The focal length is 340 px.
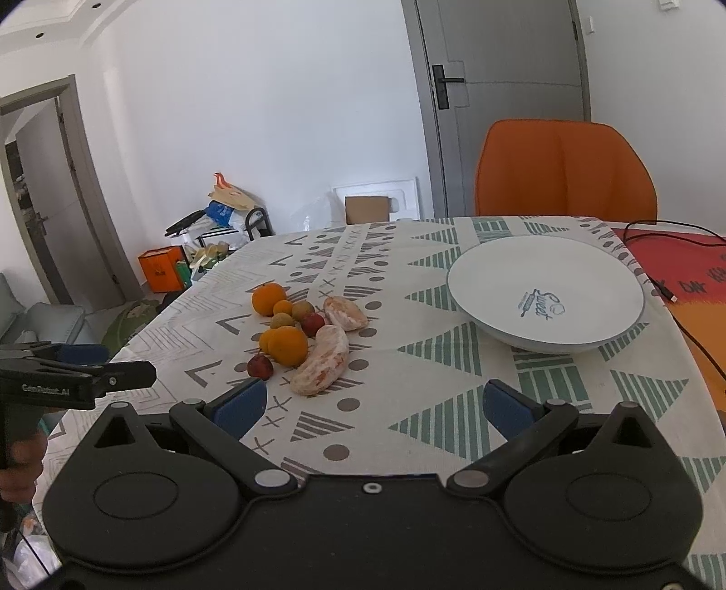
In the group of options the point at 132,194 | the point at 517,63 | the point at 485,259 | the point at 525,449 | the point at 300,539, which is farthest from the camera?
the point at 132,194

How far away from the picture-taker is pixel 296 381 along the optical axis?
28.7cm

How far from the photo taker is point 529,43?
116.6cm

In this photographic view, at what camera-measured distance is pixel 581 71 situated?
3.800ft

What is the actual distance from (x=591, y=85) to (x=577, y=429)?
6.102ft

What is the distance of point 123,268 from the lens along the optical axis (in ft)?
7.36

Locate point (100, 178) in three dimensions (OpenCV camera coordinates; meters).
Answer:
(-2.103, -0.942, 1.847)

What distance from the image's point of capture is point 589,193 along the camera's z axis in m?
0.68

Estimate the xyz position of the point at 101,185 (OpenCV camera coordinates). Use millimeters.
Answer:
(-2102, -892, 1872)

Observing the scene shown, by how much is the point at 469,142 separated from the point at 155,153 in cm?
208.5

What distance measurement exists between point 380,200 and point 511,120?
43.72 inches

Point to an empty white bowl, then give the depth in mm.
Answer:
[545,295], 339 mm

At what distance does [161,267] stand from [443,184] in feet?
6.87

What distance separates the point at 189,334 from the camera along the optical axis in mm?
400

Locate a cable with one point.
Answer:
(664, 290)

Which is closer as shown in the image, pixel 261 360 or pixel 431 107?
pixel 261 360

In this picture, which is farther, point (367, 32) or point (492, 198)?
point (367, 32)

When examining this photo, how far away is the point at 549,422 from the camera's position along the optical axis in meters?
0.07

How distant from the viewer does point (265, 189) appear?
6.286 ft
